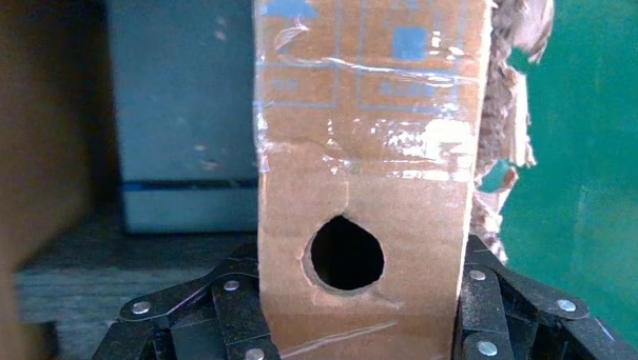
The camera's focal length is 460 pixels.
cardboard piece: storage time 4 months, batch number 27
Query: Tell me the distance from the viewpoint to pixel (579, 90). Report lengths in m.
Result: It's roughly 0.333 m from the lens.
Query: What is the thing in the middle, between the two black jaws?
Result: a piece of cardboard packaging
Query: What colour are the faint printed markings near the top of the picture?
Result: light blue
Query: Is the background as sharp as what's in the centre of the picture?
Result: No, the background looks blurrier than the centre.
Query: Find the depth of the box seen at (373, 153). Report lengths in m.
Result: About 0.100 m.
Query: What depth does the camera see pixel (232, 68) at in m?
Result: 0.380 m from the camera.
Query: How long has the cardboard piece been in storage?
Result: The cardboard piece has been in storage for 4 months.
Query: As seen in the photo, which lies farther from the camera: pixel (176, 85) or pixel (541, 67)?
Result: My answer is pixel (176, 85).
